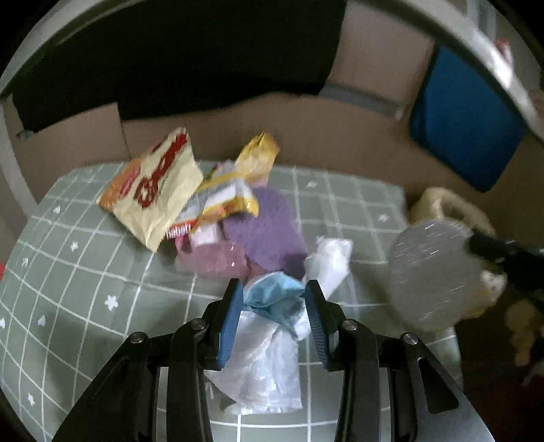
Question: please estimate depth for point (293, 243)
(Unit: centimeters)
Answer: It's roughly 16.4 centimeters from the lens.

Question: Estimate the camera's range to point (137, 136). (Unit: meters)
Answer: Approximately 0.255 meters.

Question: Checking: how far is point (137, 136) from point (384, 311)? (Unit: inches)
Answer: Around 15.5 inches.

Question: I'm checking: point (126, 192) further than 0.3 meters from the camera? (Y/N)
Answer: N.

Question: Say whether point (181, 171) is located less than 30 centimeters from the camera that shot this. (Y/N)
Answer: Y.

